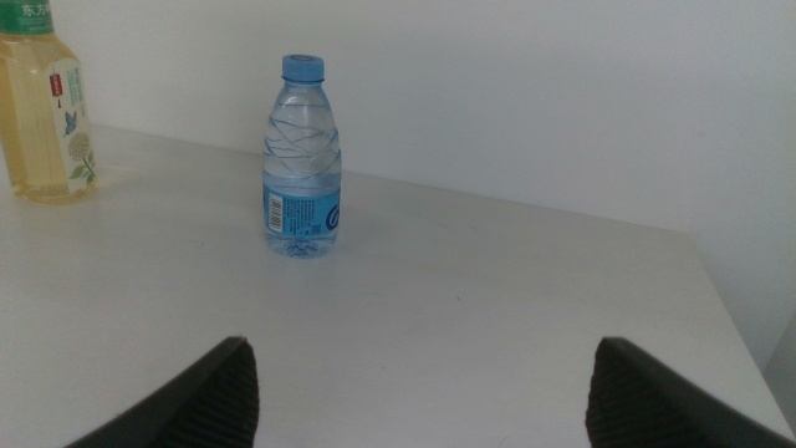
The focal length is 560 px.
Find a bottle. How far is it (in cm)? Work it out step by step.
Pixel: (302, 162)
Edge pixels: (302, 55), (302, 256)
Size in pixels = 256 - 55 = 201 px
Actual size ~ 16.4 cm
Distance from the camera = focal length * actual size / size in pixels = 560 * 16.4 / 201 = 45.7 cm
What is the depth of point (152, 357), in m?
0.359
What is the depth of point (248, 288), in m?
0.437
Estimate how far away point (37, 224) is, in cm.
48.2
